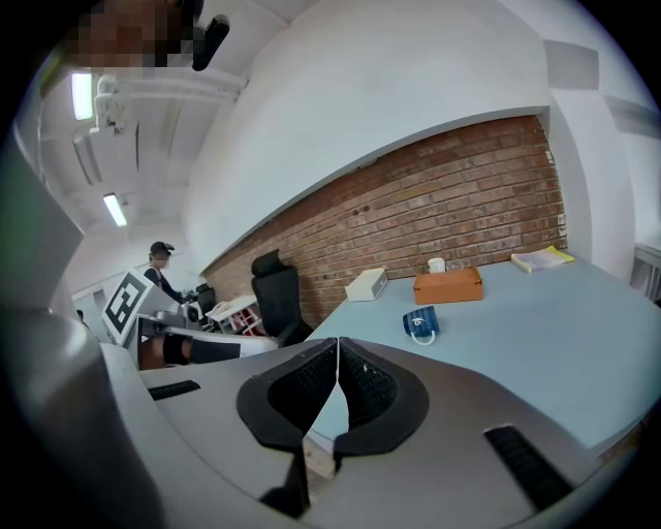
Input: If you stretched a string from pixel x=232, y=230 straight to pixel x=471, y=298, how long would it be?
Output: About 196.0 cm.
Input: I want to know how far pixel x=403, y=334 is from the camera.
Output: It's 43.6 cm away.
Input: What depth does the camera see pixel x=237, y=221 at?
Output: Estimated at 139.2 cm.
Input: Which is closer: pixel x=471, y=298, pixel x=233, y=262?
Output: Pixel x=471, y=298 is the nearer one.
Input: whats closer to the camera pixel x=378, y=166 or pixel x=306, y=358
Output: Pixel x=306, y=358, by the look of it.
